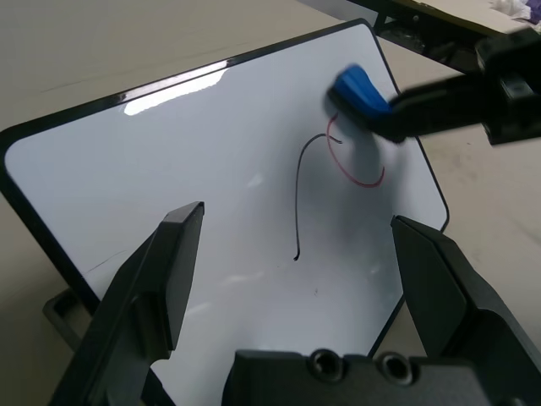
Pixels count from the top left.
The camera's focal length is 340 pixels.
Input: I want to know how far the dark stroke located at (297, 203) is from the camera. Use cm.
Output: 19.3 cm
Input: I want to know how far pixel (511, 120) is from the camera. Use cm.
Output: 18.7 cm
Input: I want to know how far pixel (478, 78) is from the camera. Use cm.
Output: 19.5 cm
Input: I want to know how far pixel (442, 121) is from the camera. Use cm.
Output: 20.9 cm
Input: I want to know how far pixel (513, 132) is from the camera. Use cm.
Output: 19.5 cm
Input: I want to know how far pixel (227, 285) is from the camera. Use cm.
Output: 15.7 cm
